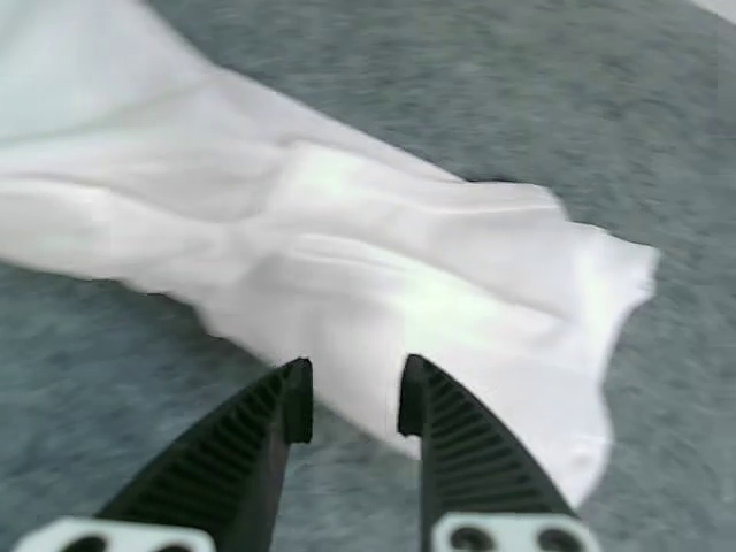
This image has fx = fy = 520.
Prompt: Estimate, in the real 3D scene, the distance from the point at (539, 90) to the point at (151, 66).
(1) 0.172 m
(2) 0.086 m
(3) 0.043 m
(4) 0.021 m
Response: (1) 0.172 m

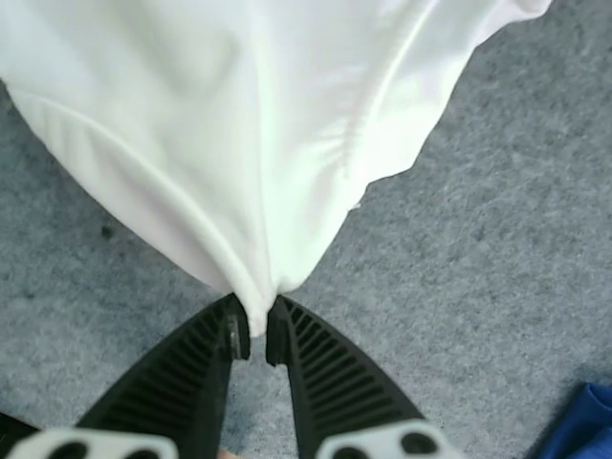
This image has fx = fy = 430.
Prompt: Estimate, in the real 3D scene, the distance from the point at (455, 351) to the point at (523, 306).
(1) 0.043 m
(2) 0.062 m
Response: (1) 0.043 m

